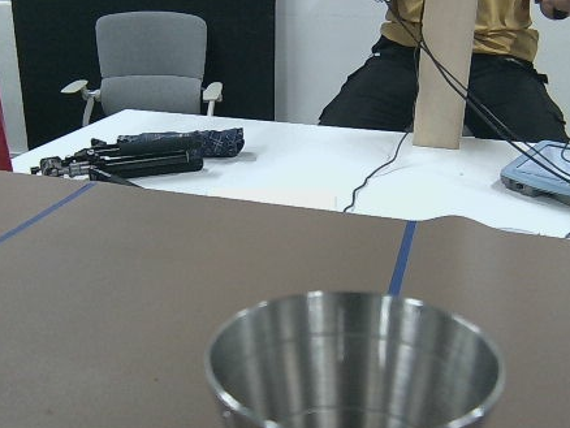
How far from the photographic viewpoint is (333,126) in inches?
53.86

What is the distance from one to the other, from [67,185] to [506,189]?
2.303 feet

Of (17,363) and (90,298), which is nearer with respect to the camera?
(17,363)

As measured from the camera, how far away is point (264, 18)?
2.37 metres

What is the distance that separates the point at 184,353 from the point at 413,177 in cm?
71.0

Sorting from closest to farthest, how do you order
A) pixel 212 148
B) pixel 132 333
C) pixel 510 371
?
pixel 510 371 → pixel 132 333 → pixel 212 148

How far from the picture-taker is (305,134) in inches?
51.78

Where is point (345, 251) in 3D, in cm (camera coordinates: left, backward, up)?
(-6.0, -60.1, -3.8)

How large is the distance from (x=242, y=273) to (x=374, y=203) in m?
0.45

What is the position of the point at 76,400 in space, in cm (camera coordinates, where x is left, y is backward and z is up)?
(14.0, -40.8, -12.5)

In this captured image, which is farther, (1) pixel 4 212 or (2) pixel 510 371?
(1) pixel 4 212

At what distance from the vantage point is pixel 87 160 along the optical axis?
102.7 cm

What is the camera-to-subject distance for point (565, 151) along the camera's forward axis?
43.30 inches

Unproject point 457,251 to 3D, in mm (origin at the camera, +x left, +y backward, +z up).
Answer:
(-171, -598, -37)

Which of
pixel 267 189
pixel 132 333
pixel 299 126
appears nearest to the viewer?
pixel 132 333

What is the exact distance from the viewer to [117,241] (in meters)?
0.62

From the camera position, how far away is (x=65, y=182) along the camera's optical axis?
0.77m

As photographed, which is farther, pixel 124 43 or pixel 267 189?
pixel 124 43

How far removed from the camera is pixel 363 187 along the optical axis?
3.377 ft

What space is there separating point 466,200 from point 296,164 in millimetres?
325

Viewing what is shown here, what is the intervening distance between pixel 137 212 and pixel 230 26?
1873 millimetres

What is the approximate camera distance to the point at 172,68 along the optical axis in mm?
2418

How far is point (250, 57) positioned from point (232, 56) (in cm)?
7.6
